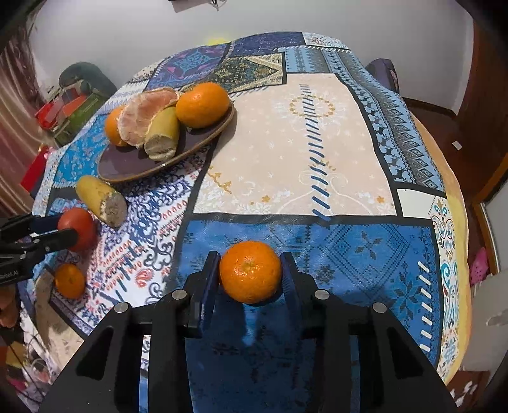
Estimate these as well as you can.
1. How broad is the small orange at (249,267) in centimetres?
3.4
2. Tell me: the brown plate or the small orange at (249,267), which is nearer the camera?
small orange
